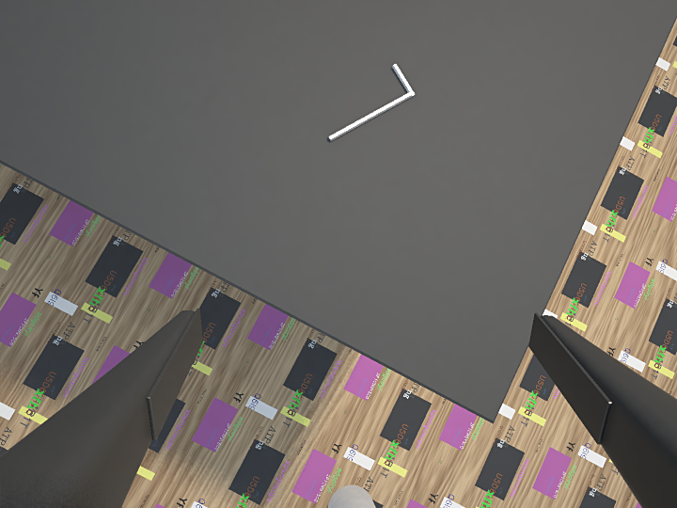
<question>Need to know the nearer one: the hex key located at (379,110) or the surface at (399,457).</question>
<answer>The hex key located at (379,110).</answer>
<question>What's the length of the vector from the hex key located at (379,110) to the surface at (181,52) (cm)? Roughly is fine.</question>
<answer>15cm.</answer>
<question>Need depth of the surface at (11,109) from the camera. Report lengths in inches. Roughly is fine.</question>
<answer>14in.</answer>
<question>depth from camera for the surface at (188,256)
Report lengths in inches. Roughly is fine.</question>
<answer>14in.</answer>
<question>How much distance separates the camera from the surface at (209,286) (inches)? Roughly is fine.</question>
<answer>38in.</answer>
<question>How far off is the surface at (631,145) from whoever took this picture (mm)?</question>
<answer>1099mm.</answer>
